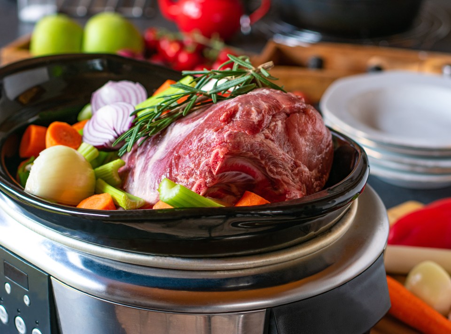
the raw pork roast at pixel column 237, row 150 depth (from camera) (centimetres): 62.5
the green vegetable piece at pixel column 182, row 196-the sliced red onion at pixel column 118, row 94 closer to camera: green vegetable piece
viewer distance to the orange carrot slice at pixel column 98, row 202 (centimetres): 66.0
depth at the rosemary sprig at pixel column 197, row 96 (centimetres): 71.3
